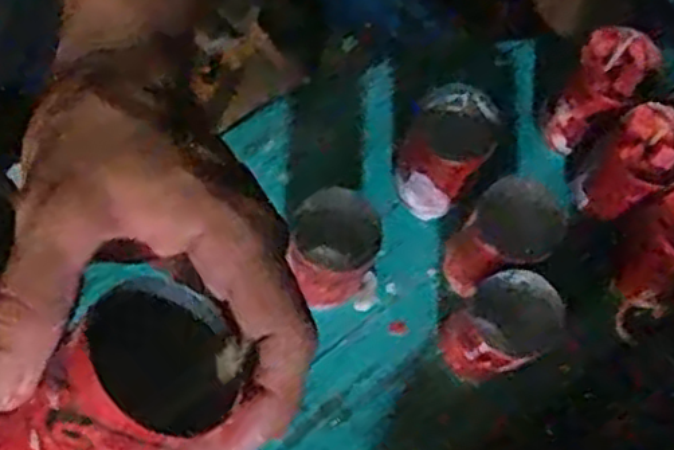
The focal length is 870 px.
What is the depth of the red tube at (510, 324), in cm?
53.0
